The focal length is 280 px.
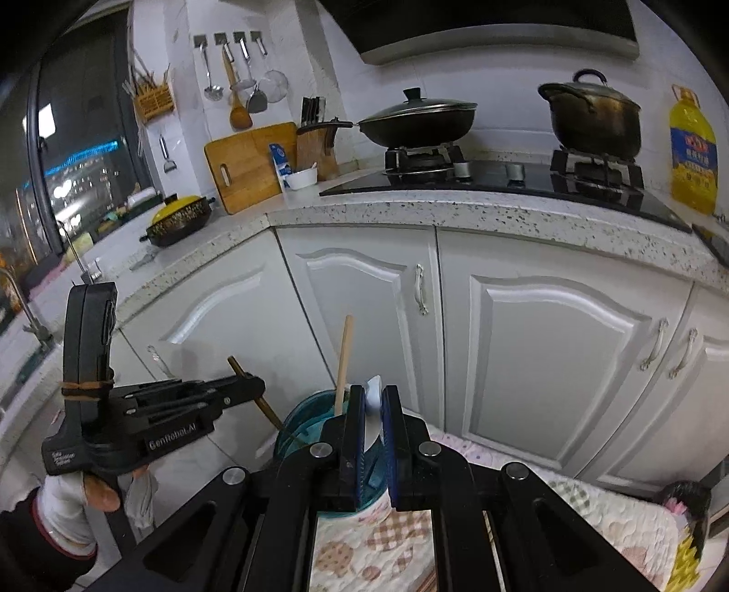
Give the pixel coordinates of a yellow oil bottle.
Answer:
(693,150)

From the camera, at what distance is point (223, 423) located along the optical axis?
68.4cm

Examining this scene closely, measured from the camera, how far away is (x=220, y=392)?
6.96 inches

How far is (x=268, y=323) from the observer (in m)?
0.749

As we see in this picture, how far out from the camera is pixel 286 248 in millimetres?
703

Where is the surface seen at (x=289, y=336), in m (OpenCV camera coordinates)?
(-0.235, 0.040, 0.821)

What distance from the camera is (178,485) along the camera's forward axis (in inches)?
22.45

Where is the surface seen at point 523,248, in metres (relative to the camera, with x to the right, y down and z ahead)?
(0.226, -0.108, 0.353)

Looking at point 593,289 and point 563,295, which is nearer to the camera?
point 593,289

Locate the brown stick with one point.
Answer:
(267, 411)

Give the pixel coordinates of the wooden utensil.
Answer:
[344, 360]

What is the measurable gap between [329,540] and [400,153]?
748 mm

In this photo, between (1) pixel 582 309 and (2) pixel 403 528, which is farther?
(1) pixel 582 309

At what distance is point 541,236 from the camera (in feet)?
1.000

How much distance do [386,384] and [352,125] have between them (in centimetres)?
76.6

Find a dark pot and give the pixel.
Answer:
(592, 114)

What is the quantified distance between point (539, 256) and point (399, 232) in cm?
23.9

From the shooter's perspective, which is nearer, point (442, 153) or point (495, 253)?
point (495, 253)

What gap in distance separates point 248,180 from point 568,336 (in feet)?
3.315

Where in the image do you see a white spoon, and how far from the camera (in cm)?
(372, 410), 11.2 cm

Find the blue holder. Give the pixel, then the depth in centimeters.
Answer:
(315, 419), 27.5 centimeters

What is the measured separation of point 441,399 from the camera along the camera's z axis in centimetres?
69.3

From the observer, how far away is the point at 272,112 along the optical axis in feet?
2.679
